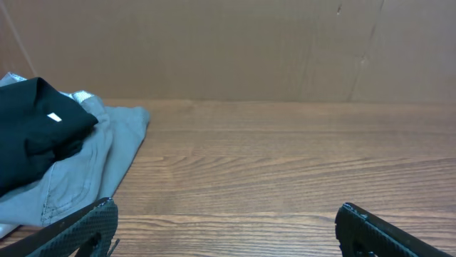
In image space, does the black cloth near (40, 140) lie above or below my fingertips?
above
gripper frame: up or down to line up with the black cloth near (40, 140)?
down
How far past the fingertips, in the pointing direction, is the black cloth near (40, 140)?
~176 millimetres
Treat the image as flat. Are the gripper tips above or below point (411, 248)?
above
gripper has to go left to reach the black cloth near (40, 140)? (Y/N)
Y
